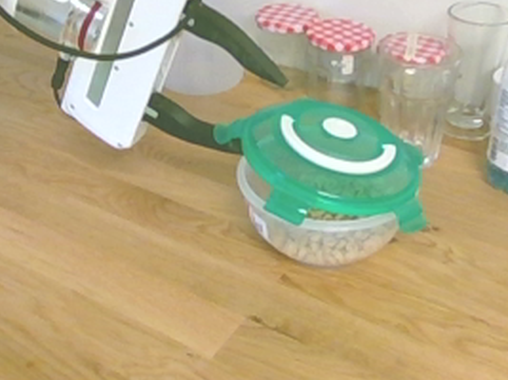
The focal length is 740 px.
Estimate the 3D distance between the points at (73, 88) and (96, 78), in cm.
2.5
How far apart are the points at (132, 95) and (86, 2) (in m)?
0.088
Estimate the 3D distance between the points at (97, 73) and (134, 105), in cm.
4.3
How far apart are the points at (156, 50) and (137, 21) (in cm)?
2.8
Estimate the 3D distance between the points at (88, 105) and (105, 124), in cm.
2.3
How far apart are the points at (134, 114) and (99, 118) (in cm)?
3.6
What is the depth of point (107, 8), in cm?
61.5
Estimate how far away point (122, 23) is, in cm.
61.6
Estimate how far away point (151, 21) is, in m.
0.605
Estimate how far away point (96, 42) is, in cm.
63.3
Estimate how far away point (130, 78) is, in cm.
63.7
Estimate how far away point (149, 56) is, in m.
0.620
